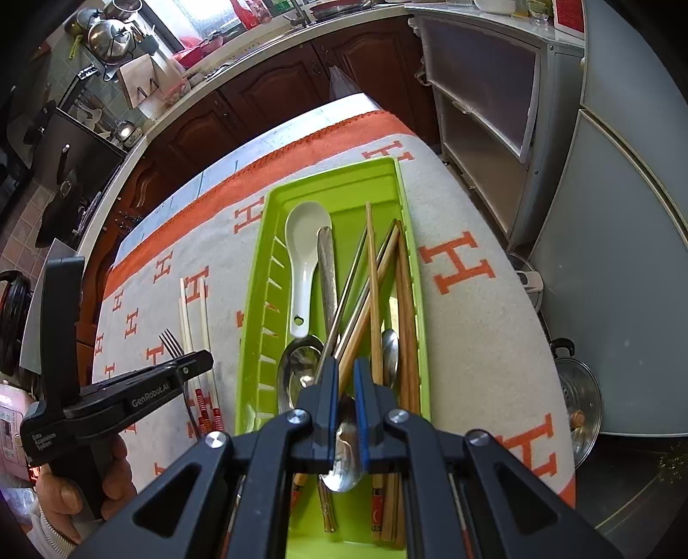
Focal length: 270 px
### Estimate the true distance between the spot at pixel (367,391) and the spot at pixel (343,302). (in m)
0.099 m.

### closest to cam between the spot at pixel (305,143) and the spot at pixel (538,201)?
The spot at pixel (305,143).

### Estimate, in the real 3D scene, the distance from the spot at pixel (166,128) to the spot at pixel (538,201). (in m)
1.267 m.

